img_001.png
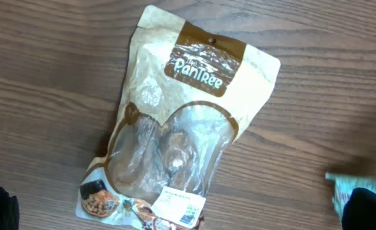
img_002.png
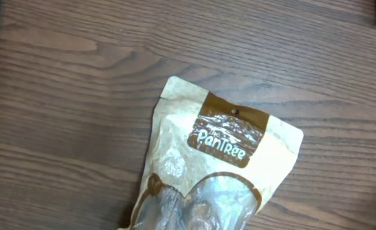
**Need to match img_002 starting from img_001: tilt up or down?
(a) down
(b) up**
b

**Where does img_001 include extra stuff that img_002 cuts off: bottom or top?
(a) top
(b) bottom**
b

